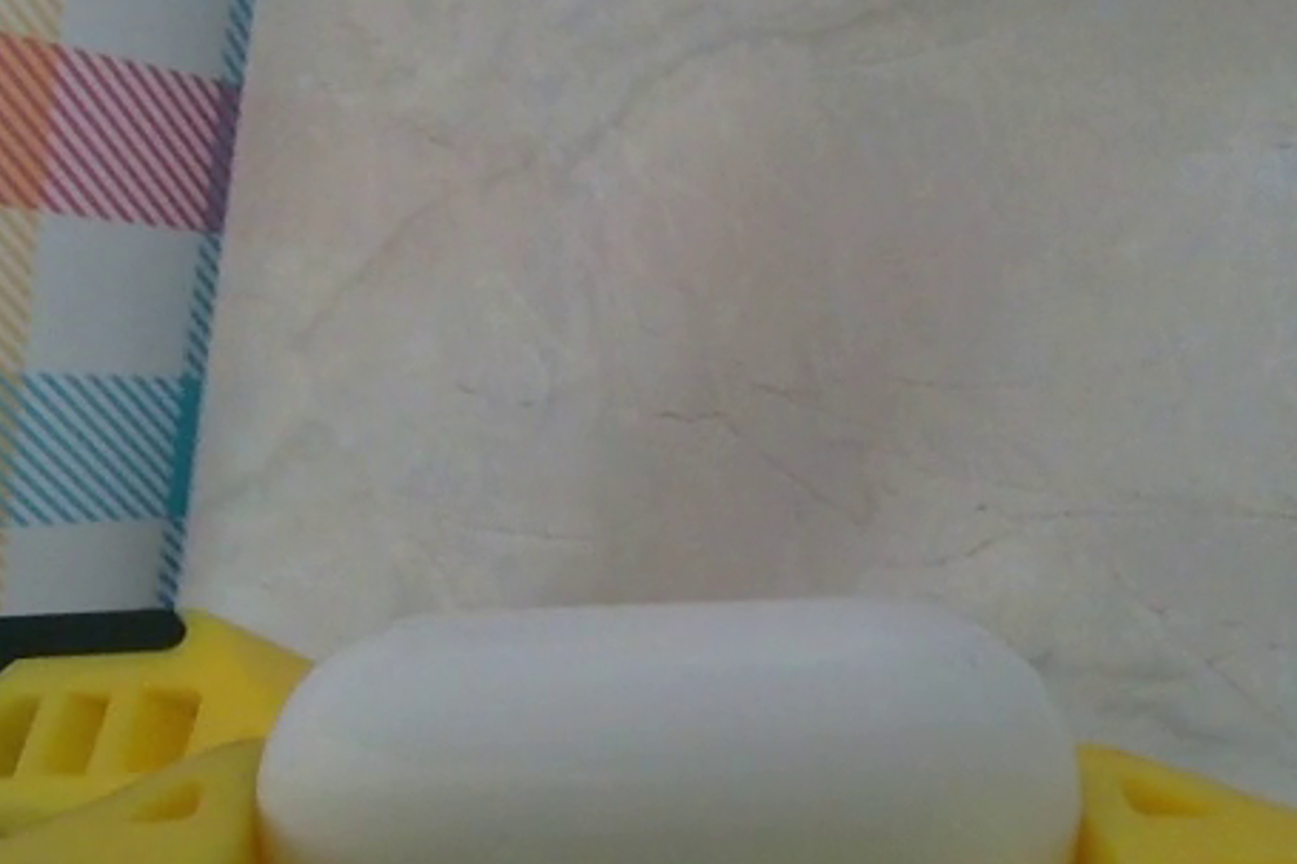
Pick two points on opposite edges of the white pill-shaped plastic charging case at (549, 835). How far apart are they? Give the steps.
Real size ≈ 5.3 cm
Edges: (266, 835), (1073, 835)
Apparent size = 1073 − 266 = 807 px
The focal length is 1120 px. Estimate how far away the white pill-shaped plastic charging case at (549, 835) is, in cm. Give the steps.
Depth = focal length × real size / apparent size = 1120 × 5.3 / 807 = 7.4 cm
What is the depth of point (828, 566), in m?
0.32
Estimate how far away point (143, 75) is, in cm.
61.0
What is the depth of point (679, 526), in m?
0.36
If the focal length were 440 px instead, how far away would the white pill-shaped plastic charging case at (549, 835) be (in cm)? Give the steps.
Depth = focal length × real size / apparent size = 440 × 5.3 / 807 = 2.9 cm
